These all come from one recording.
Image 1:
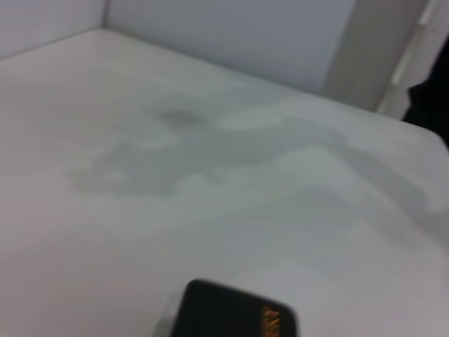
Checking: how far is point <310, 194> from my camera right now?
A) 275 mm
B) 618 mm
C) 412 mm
C
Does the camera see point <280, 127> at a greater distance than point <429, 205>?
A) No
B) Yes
B
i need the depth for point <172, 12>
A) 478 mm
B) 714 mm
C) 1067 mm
B
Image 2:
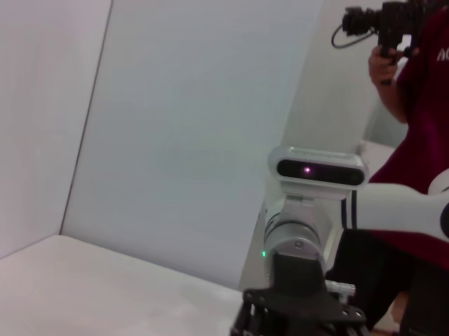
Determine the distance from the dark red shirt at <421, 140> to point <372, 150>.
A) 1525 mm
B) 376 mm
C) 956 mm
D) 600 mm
C
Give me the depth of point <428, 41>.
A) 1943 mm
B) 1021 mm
B
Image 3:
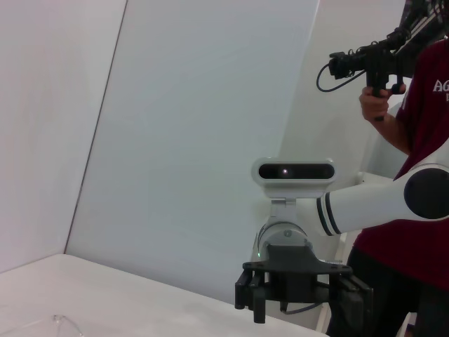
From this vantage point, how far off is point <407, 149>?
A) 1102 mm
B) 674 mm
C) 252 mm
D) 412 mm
A
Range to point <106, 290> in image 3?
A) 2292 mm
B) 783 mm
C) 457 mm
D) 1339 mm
B
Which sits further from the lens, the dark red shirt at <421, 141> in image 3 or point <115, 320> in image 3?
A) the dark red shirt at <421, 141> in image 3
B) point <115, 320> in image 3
A
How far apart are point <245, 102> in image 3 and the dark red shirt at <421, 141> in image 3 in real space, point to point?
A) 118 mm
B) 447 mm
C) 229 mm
B
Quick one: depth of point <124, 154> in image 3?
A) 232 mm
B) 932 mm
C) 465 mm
B
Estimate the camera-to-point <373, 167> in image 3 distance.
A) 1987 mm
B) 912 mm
A
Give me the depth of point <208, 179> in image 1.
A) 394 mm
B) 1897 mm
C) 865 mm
A
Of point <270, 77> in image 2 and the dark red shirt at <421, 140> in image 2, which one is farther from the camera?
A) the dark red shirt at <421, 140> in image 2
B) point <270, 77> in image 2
A
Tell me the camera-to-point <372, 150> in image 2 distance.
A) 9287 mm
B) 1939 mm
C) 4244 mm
B
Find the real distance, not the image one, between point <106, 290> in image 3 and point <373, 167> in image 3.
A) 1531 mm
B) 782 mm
A
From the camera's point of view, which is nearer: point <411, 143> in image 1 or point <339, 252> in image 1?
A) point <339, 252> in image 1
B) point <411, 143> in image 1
A
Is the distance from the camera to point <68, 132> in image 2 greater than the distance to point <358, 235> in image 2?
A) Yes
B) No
B
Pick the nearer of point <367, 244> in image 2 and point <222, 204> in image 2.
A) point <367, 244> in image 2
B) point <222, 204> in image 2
B
